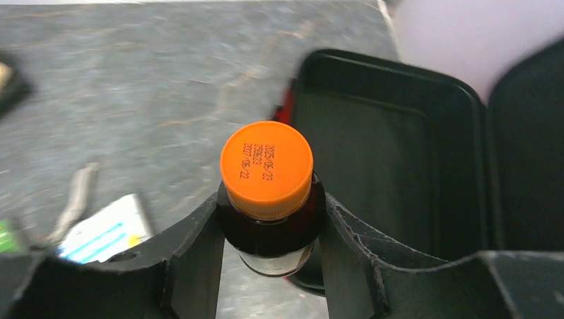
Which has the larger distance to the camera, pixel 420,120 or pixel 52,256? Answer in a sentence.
Pixel 420,120 lies farther out.
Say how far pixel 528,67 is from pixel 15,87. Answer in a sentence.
My estimate is 54.3 cm.
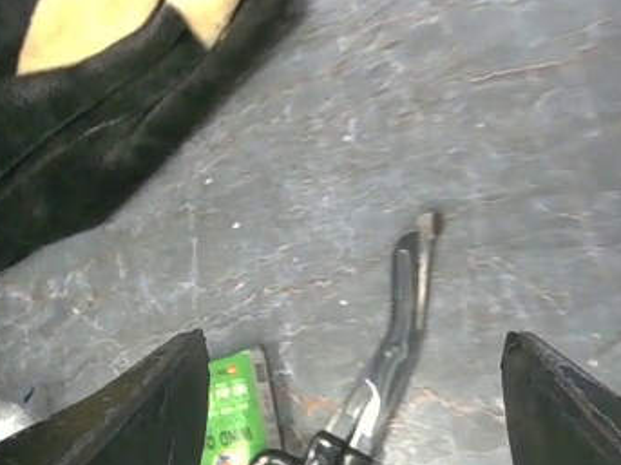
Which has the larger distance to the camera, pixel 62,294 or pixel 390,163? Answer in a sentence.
Pixel 62,294 lies farther out.
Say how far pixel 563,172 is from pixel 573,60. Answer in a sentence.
My estimate is 4.4 cm.
